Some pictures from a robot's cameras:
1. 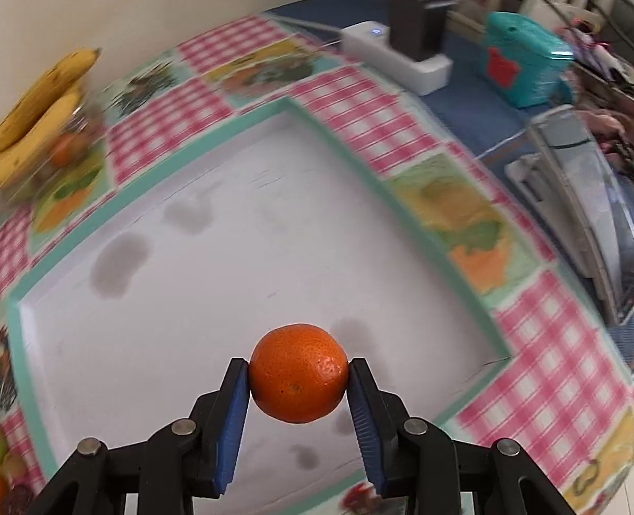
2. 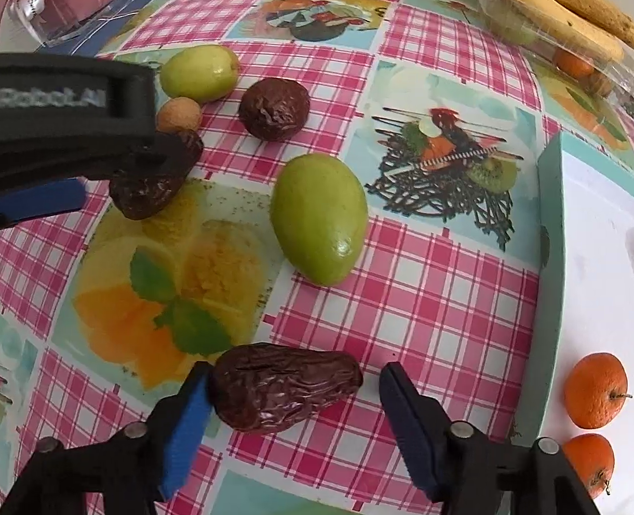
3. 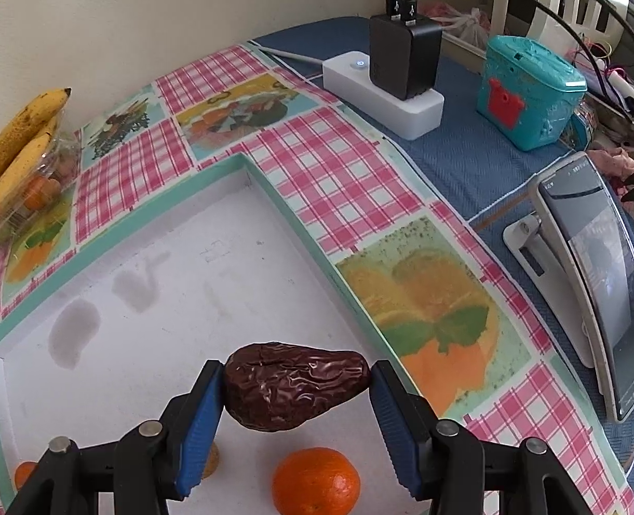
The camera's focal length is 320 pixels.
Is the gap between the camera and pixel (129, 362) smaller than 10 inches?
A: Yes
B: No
A
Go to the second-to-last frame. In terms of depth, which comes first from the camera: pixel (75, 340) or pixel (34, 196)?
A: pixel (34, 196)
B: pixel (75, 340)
A
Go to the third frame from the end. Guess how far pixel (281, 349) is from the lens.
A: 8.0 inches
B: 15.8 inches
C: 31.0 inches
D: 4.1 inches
D
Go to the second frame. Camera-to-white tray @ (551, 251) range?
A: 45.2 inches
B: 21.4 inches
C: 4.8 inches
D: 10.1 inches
C
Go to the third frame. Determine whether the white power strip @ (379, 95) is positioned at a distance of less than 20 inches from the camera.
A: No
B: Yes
B
